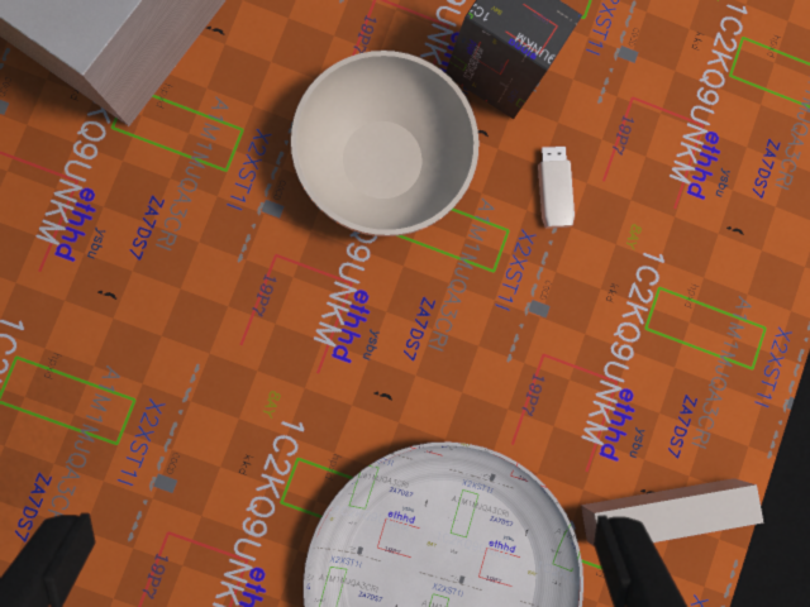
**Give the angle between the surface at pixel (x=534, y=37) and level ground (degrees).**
0°

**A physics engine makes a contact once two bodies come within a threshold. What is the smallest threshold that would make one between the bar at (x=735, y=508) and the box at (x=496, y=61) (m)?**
0.231 metres

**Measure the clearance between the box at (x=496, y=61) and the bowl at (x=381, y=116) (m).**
0.014 metres

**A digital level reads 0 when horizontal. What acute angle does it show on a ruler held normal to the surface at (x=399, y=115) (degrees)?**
58°

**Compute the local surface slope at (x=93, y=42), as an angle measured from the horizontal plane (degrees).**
0°

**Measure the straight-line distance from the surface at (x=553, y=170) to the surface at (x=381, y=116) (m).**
0.106 metres

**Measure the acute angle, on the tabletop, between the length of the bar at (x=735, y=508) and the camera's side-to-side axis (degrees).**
9°

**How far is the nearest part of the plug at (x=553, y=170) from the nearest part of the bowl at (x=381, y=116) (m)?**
0.047 metres

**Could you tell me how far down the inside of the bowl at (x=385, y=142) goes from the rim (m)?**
0.037 metres

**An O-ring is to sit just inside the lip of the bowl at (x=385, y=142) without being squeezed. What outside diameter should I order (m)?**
0.096 metres

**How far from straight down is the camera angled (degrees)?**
6°

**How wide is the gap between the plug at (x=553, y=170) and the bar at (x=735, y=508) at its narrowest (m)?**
0.162 metres

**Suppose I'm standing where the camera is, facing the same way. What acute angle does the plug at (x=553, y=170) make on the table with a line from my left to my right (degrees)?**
86°

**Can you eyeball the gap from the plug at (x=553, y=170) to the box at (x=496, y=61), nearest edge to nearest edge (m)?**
0.024 metres

